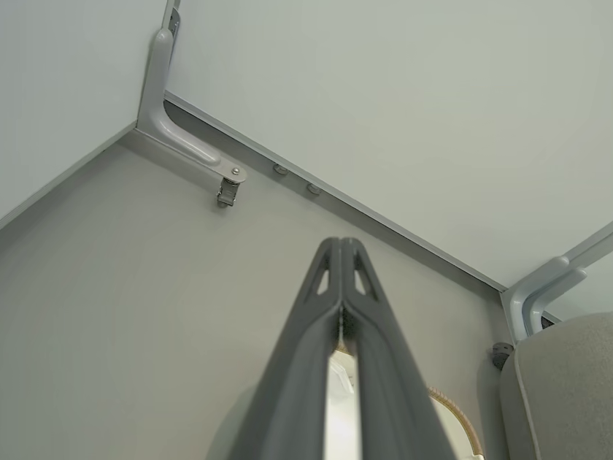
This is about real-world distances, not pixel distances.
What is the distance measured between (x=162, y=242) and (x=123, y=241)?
6.1 centimetres

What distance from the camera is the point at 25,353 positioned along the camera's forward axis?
45.0 cm

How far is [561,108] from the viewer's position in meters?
0.64

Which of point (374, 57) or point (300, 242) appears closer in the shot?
point (374, 57)

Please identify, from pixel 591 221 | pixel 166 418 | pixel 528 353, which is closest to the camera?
pixel 166 418

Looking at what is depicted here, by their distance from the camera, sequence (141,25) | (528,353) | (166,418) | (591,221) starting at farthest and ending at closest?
1. (591,221)
2. (528,353)
3. (141,25)
4. (166,418)

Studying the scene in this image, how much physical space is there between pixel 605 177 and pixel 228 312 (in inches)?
31.59

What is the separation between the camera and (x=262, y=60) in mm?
721

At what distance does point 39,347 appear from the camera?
461mm

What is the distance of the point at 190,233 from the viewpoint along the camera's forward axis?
69.1cm

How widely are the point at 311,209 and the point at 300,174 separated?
95mm

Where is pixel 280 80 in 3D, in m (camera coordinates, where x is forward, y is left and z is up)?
(0.736, 0.050, 0.299)

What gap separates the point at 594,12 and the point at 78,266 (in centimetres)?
91.2

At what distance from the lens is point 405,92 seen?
0.69 metres

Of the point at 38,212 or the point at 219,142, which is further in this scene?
the point at 219,142

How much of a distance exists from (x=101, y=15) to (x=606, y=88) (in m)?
0.80

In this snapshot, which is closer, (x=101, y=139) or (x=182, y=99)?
(x=101, y=139)

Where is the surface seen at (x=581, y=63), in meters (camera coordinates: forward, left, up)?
(0.589, -0.480, 0.294)

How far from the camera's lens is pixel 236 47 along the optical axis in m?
0.72

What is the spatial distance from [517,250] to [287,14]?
2.400ft

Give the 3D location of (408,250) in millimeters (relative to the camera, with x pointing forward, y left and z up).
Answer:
(973, -285, -57)

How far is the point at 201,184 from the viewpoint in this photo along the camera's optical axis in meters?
0.79

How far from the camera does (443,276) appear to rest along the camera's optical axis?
38.04 inches
